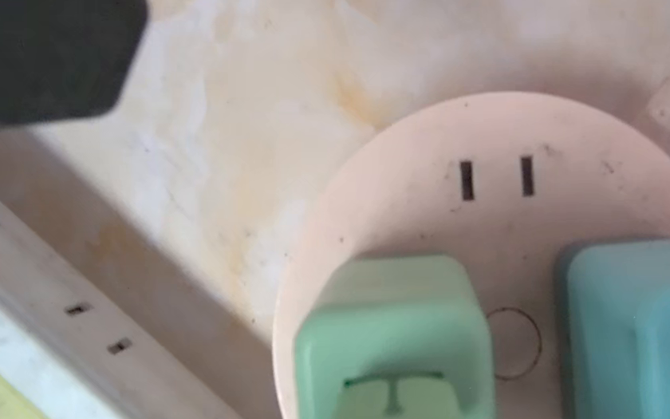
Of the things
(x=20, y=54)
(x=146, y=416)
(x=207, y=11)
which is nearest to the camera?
(x=20, y=54)

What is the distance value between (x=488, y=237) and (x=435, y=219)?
1.2cm

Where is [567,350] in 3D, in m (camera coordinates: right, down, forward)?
(0.046, 0.026, 0.100)

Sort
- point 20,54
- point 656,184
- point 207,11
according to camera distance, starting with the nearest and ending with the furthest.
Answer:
point 20,54 < point 656,184 < point 207,11

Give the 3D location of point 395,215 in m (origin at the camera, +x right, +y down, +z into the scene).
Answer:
(0.013, 0.001, 0.112)

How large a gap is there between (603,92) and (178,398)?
0.128 m

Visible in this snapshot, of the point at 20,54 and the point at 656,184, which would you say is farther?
the point at 656,184

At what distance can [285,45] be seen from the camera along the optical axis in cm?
14.4

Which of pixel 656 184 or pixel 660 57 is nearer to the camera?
pixel 656 184

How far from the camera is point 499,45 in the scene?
135 millimetres

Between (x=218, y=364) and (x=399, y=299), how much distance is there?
92mm

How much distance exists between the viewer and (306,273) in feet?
0.379

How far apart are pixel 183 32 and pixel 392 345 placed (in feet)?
0.362

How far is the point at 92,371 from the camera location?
0.126 m

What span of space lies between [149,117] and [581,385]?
0.121 m

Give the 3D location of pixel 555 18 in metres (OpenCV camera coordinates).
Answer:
(0.058, -0.047, 0.132)

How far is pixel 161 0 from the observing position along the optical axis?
0.486ft

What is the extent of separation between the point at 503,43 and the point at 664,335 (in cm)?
9.1

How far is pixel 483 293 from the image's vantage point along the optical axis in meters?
0.110

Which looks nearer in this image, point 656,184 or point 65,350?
point 656,184

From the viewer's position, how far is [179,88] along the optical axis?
0.149 m

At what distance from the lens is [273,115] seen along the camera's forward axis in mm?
145

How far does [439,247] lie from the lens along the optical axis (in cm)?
11.1
